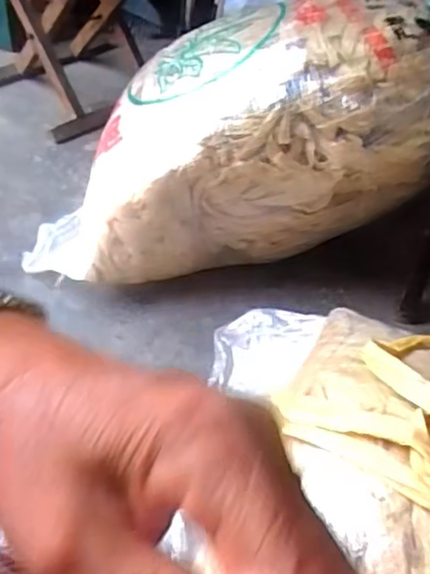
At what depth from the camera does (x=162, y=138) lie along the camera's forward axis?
91.0 cm

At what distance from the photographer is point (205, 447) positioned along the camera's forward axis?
14.8 centimetres

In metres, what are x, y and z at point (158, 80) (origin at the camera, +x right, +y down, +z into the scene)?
(-0.080, -0.291, 0.919)

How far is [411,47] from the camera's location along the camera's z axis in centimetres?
77.9

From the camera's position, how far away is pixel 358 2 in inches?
33.57

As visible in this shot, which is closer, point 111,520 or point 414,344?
point 111,520

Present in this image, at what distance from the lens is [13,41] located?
1.404m

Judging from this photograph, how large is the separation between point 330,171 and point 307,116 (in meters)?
0.073

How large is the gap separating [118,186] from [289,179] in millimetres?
295

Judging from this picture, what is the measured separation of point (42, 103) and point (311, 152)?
2.291 ft

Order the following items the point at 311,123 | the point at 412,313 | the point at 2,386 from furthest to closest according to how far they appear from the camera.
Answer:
1. the point at 412,313
2. the point at 311,123
3. the point at 2,386

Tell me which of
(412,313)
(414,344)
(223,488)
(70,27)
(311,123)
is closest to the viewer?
(223,488)

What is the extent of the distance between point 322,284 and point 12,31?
34.36 inches

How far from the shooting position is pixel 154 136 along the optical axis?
0.914 meters

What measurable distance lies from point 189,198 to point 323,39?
261mm

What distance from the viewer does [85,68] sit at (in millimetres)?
1436

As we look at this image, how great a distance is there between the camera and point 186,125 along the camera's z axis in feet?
2.901

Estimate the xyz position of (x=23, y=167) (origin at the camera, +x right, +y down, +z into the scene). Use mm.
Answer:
(-337, -210, 1164)

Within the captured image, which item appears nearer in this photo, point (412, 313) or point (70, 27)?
point (412, 313)

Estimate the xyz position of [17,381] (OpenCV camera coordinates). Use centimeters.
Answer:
(-5.4, 2.6, 18.2)

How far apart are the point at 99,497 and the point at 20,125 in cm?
118.7

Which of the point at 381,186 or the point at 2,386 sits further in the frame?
the point at 381,186

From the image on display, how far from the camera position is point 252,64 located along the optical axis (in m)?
0.821
